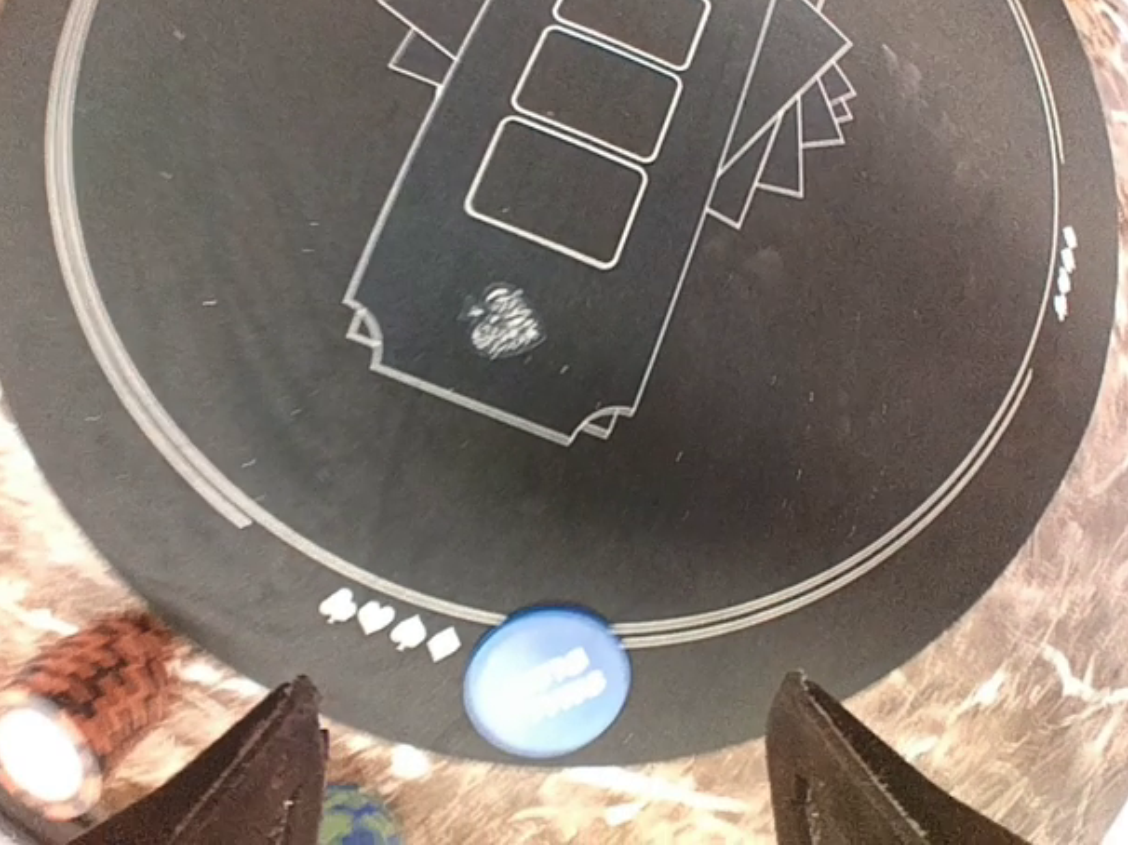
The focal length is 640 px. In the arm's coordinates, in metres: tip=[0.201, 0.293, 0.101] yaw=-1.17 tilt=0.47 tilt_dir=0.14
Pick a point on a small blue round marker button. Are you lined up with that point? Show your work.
Small blue round marker button: at (548, 678)
Spot straight below the gripper: (510, 582)
Offset right in the image ≈ 0.009 m
Offset up in the image ≈ -0.029 m
Image right, in the arm's axes = (cos(yaw), sin(yaw)) = (cos(-1.17), sin(-1.17)) = (0.390, -0.921)
Image up, in the arm's axes = (-sin(yaw), cos(yaw)) = (0.921, 0.390)
Move = offset right * image right + offset up * image up = 0.009 * (0.390, -0.921) + (-0.029) * (0.921, 0.390) = (-0.023, -0.020) m
Target = tip + move = (0.201, 0.293) + (-0.023, -0.020) = (0.178, 0.273) m
Distance to move = sqrt((-0.023)^2 + (-0.020)^2) = 0.030 m
Lined up (within 0.02 m)? 0.030 >= 0.02, so no
